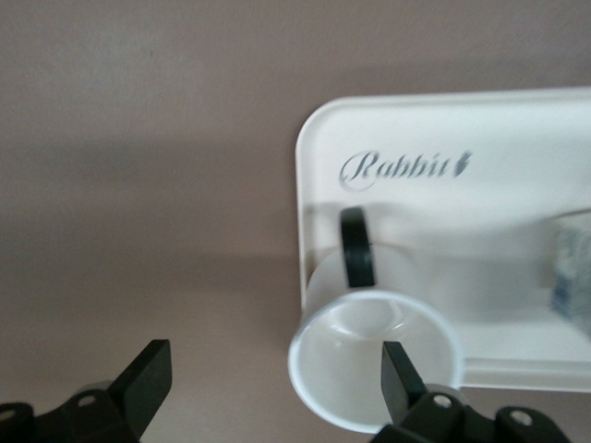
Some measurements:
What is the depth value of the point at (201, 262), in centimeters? Approximately 29.0 cm.
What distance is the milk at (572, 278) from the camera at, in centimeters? Approximately 22.4 cm.
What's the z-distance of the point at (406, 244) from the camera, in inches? Approximately 10.4 in.
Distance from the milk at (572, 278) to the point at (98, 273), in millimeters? Approximately 355 mm.
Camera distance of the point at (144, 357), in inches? Approximately 5.2 in.
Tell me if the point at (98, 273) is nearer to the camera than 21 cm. Nope.
